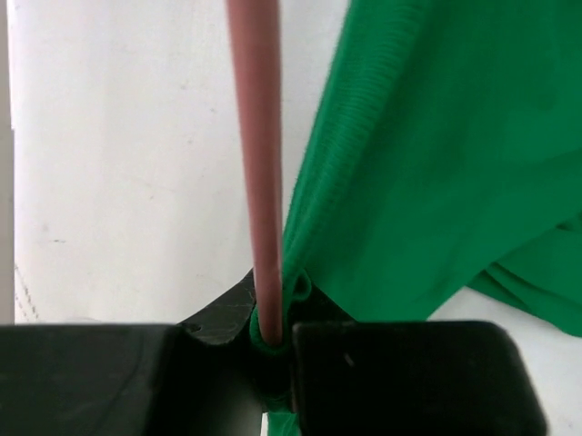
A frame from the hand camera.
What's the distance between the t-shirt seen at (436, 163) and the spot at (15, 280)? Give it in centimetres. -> 45.9 centimetres
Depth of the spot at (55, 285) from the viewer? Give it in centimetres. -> 38.5 centimetres
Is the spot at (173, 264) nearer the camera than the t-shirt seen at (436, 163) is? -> no
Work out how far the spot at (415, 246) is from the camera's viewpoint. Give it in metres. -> 0.228 metres
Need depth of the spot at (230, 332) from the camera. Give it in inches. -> 2.7 inches
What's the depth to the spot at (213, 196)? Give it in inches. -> 12.1 inches
